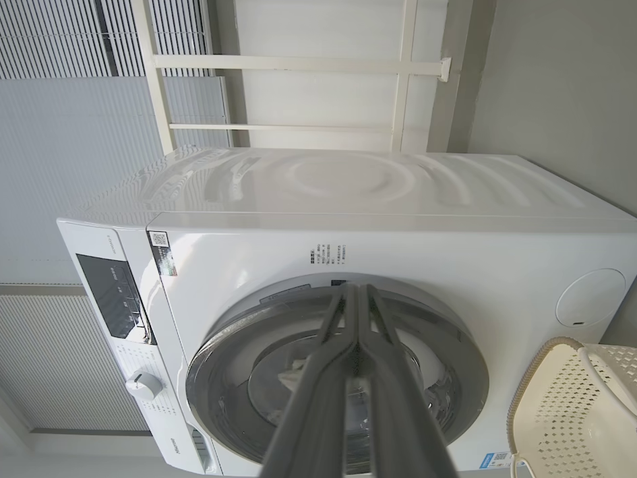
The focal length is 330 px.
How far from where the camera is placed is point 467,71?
90.8cm

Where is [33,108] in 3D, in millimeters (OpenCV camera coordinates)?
(-906, -414, 1082)

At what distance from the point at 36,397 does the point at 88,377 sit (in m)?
0.31

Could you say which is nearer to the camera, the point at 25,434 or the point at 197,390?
the point at 197,390

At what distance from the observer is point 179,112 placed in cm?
109.6

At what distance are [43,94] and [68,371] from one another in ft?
3.59

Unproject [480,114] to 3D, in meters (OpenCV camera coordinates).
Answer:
(0.477, -0.369, 0.931)

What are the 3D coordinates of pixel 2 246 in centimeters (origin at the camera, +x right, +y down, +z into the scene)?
(-119.6, 2.8, 129.8)

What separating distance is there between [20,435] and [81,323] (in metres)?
0.75

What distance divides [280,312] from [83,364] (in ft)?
4.79

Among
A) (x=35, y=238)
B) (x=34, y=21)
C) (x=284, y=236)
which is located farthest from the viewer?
(x=35, y=238)

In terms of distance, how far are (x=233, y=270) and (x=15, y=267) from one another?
1.42 m

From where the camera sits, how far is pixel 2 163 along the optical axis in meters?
1.16

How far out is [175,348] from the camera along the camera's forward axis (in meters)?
0.48

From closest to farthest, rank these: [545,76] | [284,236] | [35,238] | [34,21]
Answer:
[284,236] < [545,76] < [34,21] < [35,238]

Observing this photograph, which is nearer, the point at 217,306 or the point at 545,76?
the point at 217,306

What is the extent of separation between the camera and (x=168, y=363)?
0.50 metres

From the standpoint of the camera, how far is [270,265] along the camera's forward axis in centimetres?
40.2

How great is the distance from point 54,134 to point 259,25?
2.484 ft

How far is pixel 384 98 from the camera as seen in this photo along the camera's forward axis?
108.1 centimetres

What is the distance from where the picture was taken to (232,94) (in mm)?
1095

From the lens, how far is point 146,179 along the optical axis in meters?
0.52

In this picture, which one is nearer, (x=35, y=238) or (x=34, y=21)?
(x=34, y=21)
